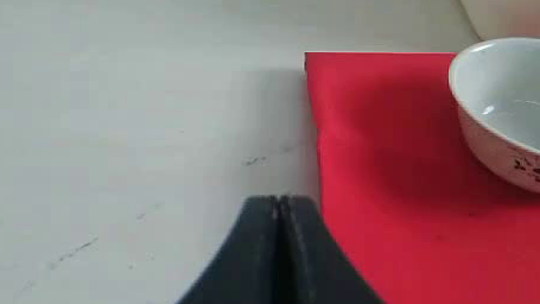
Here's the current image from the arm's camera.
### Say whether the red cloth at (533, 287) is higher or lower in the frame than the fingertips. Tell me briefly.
In the frame, the red cloth at (533, 287) appears lower than the fingertips.

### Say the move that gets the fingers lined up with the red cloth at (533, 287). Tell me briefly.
Roughly 131 mm to the right and 134 mm down.

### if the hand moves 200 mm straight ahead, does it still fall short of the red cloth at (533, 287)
no

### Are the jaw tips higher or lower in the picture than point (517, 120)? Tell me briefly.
In the picture, the jaw tips appear lower than point (517, 120).

